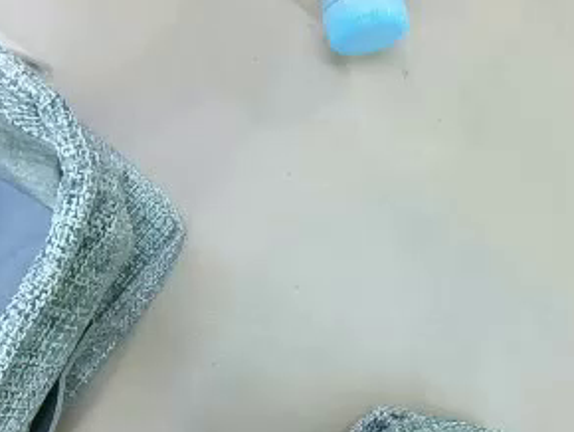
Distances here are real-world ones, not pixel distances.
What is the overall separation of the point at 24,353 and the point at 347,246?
0.461ft

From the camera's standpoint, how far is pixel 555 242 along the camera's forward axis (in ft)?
0.917

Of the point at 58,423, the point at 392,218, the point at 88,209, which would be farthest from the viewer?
the point at 392,218

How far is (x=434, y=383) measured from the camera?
0.871ft

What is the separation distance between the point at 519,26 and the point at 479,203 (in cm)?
8.5

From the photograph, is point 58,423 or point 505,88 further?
point 505,88

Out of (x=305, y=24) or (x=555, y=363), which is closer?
(x=555, y=363)

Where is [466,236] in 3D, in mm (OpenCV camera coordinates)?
(71, 8, 278)

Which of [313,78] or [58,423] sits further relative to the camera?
[313,78]

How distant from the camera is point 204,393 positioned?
260mm

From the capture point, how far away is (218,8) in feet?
0.963

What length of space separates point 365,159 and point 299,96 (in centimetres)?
3.7

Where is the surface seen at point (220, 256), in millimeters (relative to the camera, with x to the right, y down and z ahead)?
(-25, 15, 272)

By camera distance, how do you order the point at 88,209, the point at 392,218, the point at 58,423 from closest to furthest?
1. the point at 88,209
2. the point at 58,423
3. the point at 392,218

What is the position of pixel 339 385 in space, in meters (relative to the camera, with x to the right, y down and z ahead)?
(0.019, 0.064, 0.264)

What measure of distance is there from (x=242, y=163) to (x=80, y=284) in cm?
11.3

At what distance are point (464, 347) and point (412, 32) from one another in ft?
0.438

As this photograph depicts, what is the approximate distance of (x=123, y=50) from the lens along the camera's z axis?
0.944 feet

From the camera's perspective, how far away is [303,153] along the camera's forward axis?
0.925 feet

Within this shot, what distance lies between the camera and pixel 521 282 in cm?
27.5

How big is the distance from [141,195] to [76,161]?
10.8cm

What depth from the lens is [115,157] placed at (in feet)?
0.902

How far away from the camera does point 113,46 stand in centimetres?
28.8
